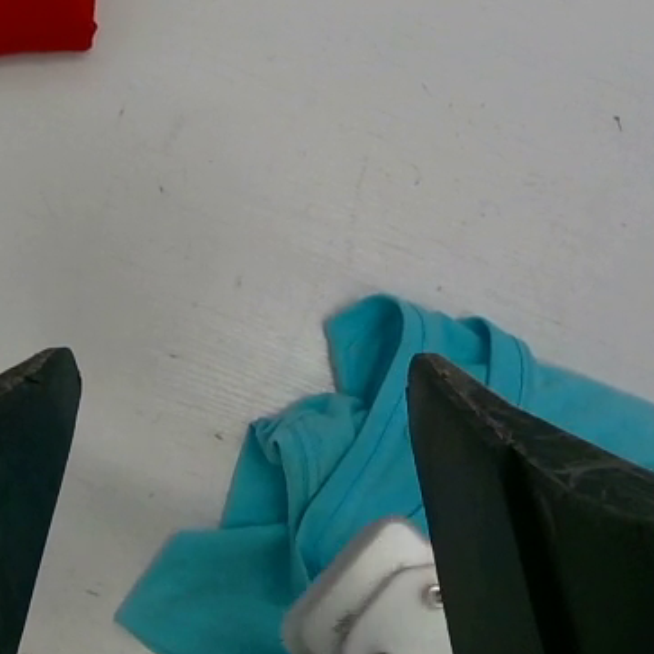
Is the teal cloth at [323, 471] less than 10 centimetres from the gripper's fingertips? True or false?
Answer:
False.
